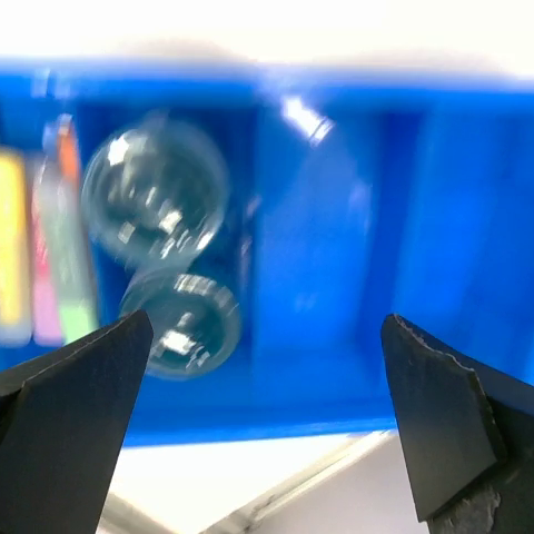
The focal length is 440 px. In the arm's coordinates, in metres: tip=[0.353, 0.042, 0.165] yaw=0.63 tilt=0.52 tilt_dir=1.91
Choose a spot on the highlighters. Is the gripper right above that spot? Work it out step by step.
Highlighters: at (0, 245)
Going straight down, the gripper lands at: (238, 214)
Error right in the picture ≈ -0.133 m
Error up in the picture ≈ -0.004 m
Picture right, in the arm's axes = (cos(yaw), sin(yaw)) = (cos(0.63), sin(0.63)) = (0.808, 0.589)
Picture up, in the arm's axes = (-sin(yaw), cos(yaw)) = (-0.589, 0.808)
Move = error right × picture right + error up × picture up = -0.133 × (0.808, 0.589) + (-0.004) × (-0.589, 0.808) = (-0.105, -0.082) m
Goal = tip + move = (0.353, 0.042) + (-0.105, -0.082) = (0.248, -0.040) m
Length of the move = √((-0.105)² + (-0.082)²) = 0.133 m
Lined up (within 0.02 m)? 0.133 ≥ 0.02, so no
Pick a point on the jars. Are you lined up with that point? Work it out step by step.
Jars: at (156, 189)
Going straight down, the gripper lands at: (238, 214)
Error right in the picture ≈ -0.041 m
Error up in the picture ≈ 0.032 m
Picture right, in the arm's axes = (cos(yaw), sin(yaw)) = (cos(0.63), sin(0.63)) = (0.808, 0.589)
Picture up, in the arm's axes = (-sin(yaw), cos(yaw)) = (-0.589, 0.808)
Move = error right × picture right + error up × picture up = -0.041 × (0.808, 0.589) + 0.032 × (-0.589, 0.808) = (-0.052, 0.002) m
Goal = tip + move = (0.353, 0.042) + (-0.052, 0.002) = (0.301, 0.044) m
Length of the move = √((-0.052)² + 0.002²) = 0.052 m
Lined up (within 0.02 m)? 0.052 ≥ 0.02, so no
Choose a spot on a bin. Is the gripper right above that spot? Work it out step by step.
Bin: at (462, 200)
Going straight down, the gripper lands at: (238, 214)
Error right in the picture ≈ 0.154 m
Error up in the picture ≈ 0.005 m
Picture right, in the arm's axes = (cos(yaw), sin(yaw)) = (cos(0.63), sin(0.63)) = (0.808, 0.589)
Picture up, in the arm's axes = (-sin(yaw), cos(yaw)) = (-0.589, 0.808)
Move = error right × picture right + error up × picture up = 0.154 × (0.808, 0.589) + 0.005 × (-0.589, 0.808) = (0.121, 0.095) m
Goal = tip + move = (0.353, 0.042) + (0.121, 0.095) = (0.474, 0.137) m
Length of the move = √(0.121² + 0.095²) = 0.154 m
Lined up (within 0.02 m)? 0.154 ≥ 0.02, so no
